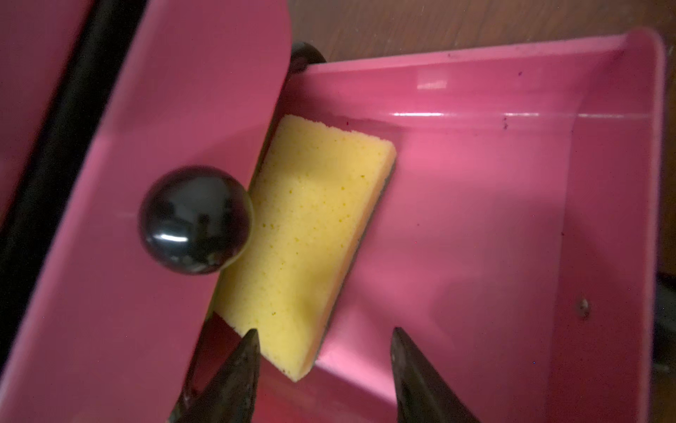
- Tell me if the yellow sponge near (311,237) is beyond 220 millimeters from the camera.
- No
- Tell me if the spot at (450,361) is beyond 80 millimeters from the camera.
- Yes
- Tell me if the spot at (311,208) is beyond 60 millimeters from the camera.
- Yes
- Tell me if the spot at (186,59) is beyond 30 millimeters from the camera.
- Yes
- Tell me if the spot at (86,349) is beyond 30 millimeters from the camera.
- Yes
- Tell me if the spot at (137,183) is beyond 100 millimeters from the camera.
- No
